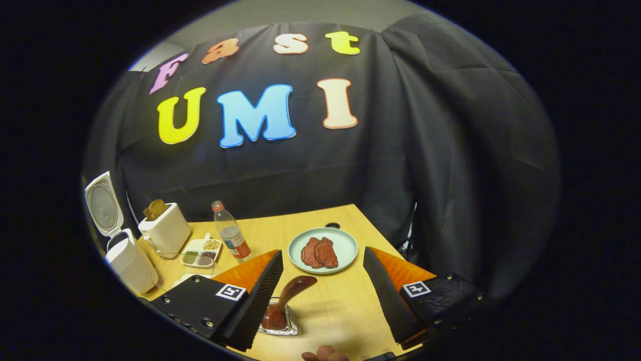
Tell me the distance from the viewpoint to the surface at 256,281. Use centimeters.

~8.2cm.

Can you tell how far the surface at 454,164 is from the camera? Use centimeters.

~53.5cm.

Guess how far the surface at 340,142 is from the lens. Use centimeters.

~73.6cm.

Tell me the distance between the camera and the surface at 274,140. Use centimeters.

~66.5cm.

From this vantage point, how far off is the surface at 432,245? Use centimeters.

~57.7cm.

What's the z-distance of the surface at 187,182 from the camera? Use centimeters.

~59.2cm.

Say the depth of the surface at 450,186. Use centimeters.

~54.8cm.

